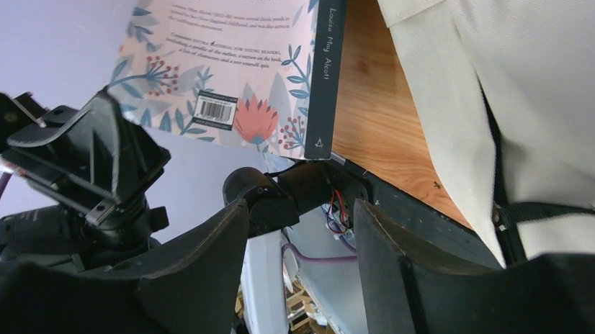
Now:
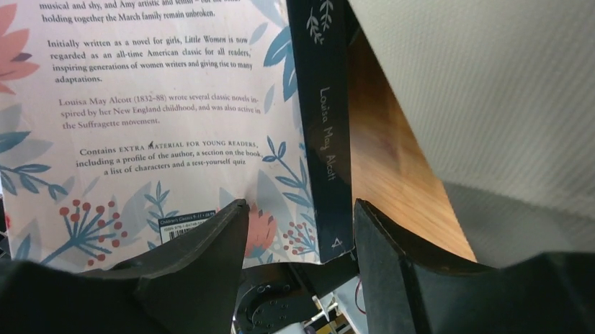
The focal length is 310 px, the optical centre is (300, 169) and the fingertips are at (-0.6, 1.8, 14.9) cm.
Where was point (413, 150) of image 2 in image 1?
[384, 63]
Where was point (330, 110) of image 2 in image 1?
[333, 25]
